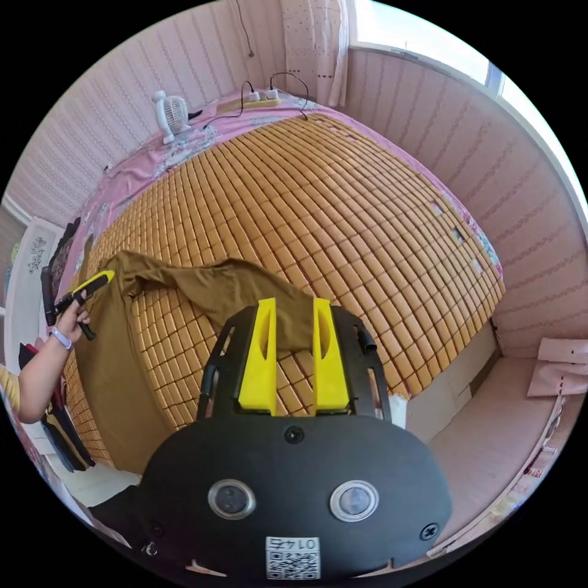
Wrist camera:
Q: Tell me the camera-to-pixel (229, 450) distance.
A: 3.8 cm
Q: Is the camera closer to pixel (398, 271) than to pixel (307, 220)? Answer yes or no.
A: yes
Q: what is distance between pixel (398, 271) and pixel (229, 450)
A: 30.2 cm
